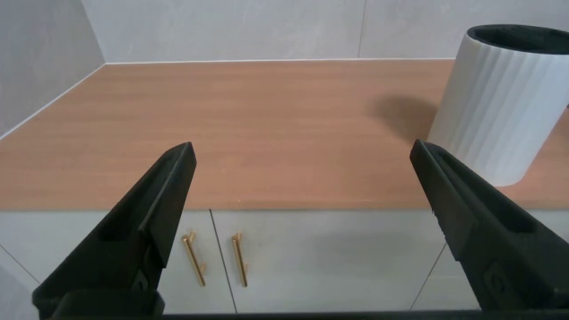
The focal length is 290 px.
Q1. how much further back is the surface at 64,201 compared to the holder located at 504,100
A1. Around 6.4 centimetres.

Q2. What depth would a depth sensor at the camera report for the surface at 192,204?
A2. Around 42.8 centimetres.

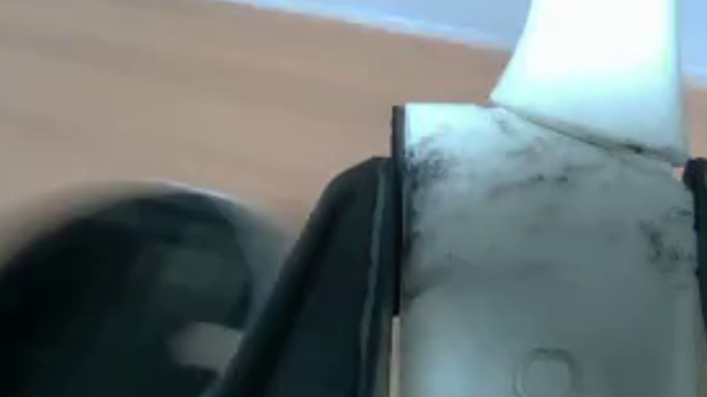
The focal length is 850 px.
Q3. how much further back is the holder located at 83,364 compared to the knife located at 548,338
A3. Around 22.5 centimetres.

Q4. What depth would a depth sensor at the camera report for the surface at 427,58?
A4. Around 80.3 centimetres.

